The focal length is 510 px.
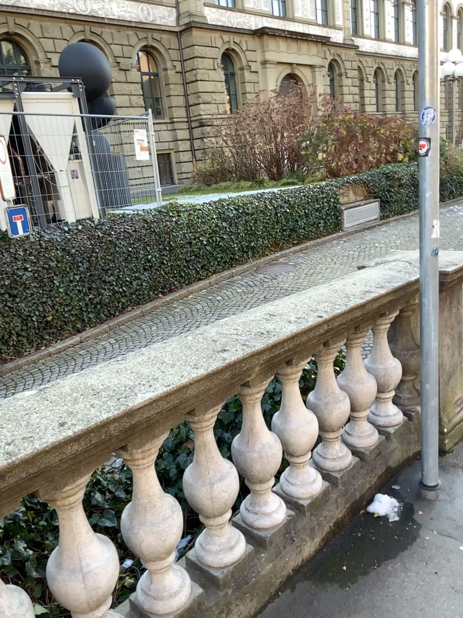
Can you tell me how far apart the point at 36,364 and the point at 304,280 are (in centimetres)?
133

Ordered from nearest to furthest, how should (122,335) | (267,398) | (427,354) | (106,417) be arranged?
(106,417) < (122,335) < (427,354) < (267,398)

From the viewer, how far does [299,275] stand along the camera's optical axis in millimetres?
2580

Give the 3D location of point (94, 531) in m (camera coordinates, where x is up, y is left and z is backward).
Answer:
(-0.98, 0.58, -2.18)

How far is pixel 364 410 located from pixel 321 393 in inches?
15.6

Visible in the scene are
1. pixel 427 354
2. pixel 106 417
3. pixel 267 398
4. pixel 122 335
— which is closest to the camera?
pixel 106 417

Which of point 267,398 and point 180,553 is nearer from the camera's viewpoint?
point 180,553

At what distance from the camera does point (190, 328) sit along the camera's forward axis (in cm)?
181

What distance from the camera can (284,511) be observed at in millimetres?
2012

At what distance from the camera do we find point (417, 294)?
2314mm

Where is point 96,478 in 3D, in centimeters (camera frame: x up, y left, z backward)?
(-86, 66, -251)

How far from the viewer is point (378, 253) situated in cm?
304

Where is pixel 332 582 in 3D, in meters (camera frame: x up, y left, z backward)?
(-1.10, -0.40, -2.02)

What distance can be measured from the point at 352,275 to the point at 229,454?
3.36ft

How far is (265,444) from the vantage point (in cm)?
192

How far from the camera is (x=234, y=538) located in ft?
6.08

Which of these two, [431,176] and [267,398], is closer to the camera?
[431,176]

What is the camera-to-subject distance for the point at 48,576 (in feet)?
4.55

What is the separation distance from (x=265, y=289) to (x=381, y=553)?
1.22m

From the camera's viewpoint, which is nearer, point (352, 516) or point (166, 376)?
point (166, 376)

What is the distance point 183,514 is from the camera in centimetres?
196

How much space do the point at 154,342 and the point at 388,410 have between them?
147 cm

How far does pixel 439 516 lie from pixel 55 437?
1912 millimetres
